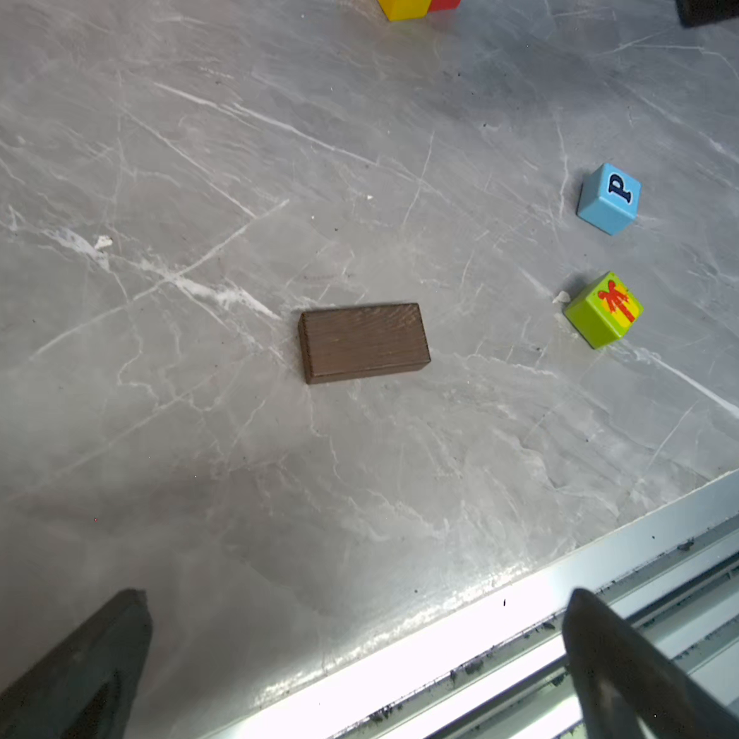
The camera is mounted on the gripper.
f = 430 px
How far forward along the gripper's pointing direction does the dark brown block @ 369,340 sit relative to the gripper's fingertips? A rough figure will do. Spell it out.
Five inches

